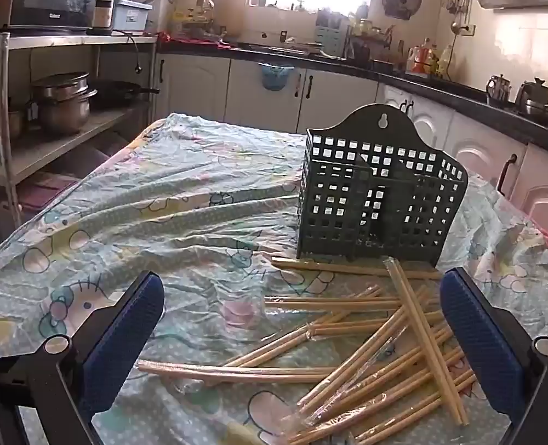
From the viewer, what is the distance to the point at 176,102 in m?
1.735

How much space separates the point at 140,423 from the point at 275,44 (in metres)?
2.319

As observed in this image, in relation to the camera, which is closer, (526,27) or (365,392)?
(365,392)

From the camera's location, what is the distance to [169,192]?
1.472 ft

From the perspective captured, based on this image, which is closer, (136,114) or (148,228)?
(148,228)

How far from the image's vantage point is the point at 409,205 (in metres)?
0.336

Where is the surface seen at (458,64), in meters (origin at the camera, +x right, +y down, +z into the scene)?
(1.164, -0.975, 1.727)

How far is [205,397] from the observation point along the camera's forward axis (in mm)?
199

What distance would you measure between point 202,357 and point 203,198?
0.247 m

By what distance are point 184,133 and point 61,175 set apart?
0.618 m

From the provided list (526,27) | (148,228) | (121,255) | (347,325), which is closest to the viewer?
(347,325)

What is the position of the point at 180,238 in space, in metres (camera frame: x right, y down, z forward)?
(-0.100, 0.019, 0.355)

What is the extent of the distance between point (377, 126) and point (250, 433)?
334mm

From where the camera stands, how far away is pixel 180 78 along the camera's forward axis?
5.474 feet

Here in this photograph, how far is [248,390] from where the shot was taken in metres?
0.210

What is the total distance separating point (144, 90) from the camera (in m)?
1.442

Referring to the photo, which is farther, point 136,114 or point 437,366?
point 136,114

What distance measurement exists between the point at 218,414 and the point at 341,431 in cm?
7.8

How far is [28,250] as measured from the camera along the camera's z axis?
0.908 ft

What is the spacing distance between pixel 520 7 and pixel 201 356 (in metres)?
1.913

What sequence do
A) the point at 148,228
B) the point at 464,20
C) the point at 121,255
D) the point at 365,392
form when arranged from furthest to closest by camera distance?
the point at 464,20 > the point at 148,228 > the point at 121,255 > the point at 365,392

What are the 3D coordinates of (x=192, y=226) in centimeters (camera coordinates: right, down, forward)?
(-9.5, 0.5, 38.4)

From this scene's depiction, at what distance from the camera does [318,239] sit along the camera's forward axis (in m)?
0.359
